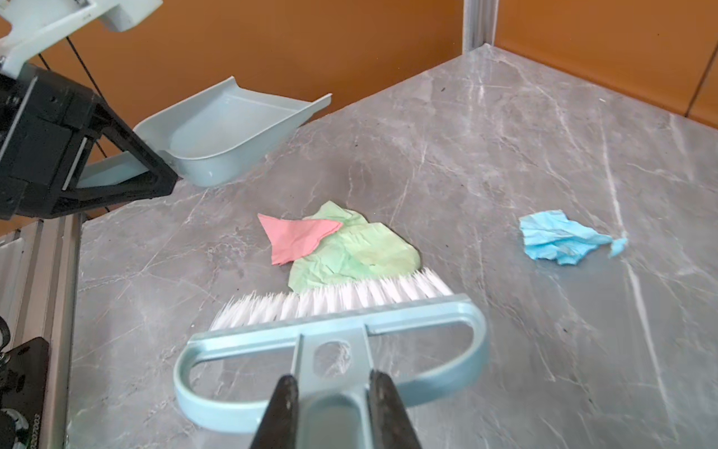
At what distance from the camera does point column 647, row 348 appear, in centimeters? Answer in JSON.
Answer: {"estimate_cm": 30.4}
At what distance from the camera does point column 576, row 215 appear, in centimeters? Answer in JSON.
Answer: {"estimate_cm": 39.1}
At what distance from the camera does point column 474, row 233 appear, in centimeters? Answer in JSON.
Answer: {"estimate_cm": 39.4}
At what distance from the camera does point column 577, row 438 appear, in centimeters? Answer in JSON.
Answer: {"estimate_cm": 27.3}
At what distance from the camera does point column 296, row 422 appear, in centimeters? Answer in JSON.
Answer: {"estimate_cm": 8.6}
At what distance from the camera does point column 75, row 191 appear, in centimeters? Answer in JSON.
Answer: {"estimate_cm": 19.2}
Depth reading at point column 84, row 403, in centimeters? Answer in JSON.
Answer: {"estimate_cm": 32.7}
